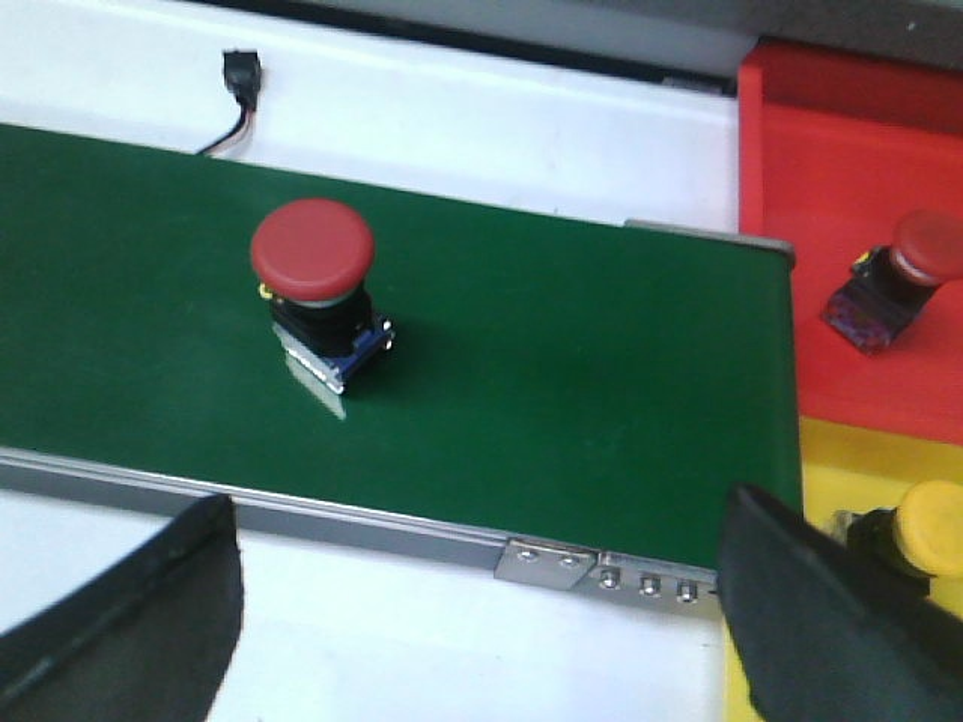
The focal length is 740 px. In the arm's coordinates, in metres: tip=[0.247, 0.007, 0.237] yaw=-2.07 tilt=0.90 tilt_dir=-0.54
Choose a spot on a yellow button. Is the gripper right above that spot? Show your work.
Yellow button: pixel (927, 530)
Where the gripper would land: (468, 699)
Offset right in the image ≈ 0.167 m
Offset up in the image ≈ 0.048 m
Image right, in the arm's axes = (cos(yaw), sin(yaw)) = (cos(-2.07), sin(-2.07)) = (-0.479, -0.878)
Image up, in the arm's axes = (-sin(yaw), cos(yaw)) = (0.878, -0.479)
Move = offset right * image right + offset up * image up = 0.167 * (-0.479, -0.878) + 0.048 * (0.878, -0.479) = (-0.038, -0.170) m
New position = tip + move = (0.247, 0.007) + (-0.038, -0.170) = (0.209, -0.163) m
Distance to move = sqrt((-0.038)^2 + (-0.170)^2) = 0.174 m
Lined up (within 0.02 m)? 0.174 >= 0.02, so no
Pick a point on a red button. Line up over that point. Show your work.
Red button: pixel (312, 248)
Where the gripper would land: (468, 699)
Offset right in the image ≈ -0.049 m
Offset up in the image ≈ 0.109 m
Image right, in the arm's axes = (cos(yaw), sin(yaw)) = (cos(-2.07), sin(-2.07)) = (-0.479, -0.878)
Image up, in the arm's axes = (-sin(yaw), cos(yaw)) = (0.878, -0.479)
Move = offset right * image right + offset up * image up = -0.049 * (-0.479, -0.878) + 0.109 * (0.878, -0.479) = (0.119, -0.009) m
New position = tip + move = (0.247, 0.007) + (0.119, -0.009) = (0.366, -0.002) m
Distance to move = sqrt(0.119^2 + (-0.009)^2) = 0.119 m
Lined up already (within 0.02 m)? 0.119 >= 0.02, so no
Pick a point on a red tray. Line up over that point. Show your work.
Red tray: pixel (850, 142)
Where the gripper would land: (468, 699)
Offset right in the image ≈ 0.240 m
Offset up in the image ≈ 0.311 m
Image right, in the arm's axes = (cos(yaw), sin(yaw)) = (cos(-2.07), sin(-2.07)) = (-0.479, -0.878)
Image up, in the arm's axes = (-sin(yaw), cos(yaw)) = (0.878, -0.479)
Move = offset right * image right + offset up * image up = 0.240 * (-0.479, -0.878) + 0.311 * (0.878, -0.479) = (0.158, -0.360) m
New position = tip + move = (0.247, 0.007) + (0.158, -0.360) = (0.405, -0.353) m
Distance to move = sqrt(0.158^2 + (-0.360)^2) = 0.393 m
Lined up already (within 0.02 m)? 0.393 >= 0.02, so no
